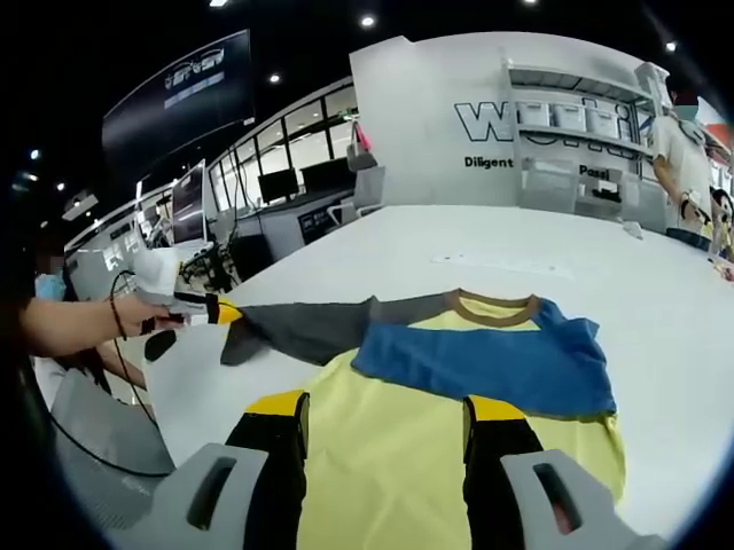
camera range to pixel 293,154	150.0in
farther one between pixel 462,250 and pixel 328,112	pixel 328,112
line length pixel 239,400 to pixel 293,154	183.2in
depth to pixel 198,253	20.1in
distance from camera to pixel 283,117	135.5in
pixel 462,250 → pixel 198,253 length	26.6in
depth to pixel 239,400	9.7in
pixel 420,370 camera distance	9.9in
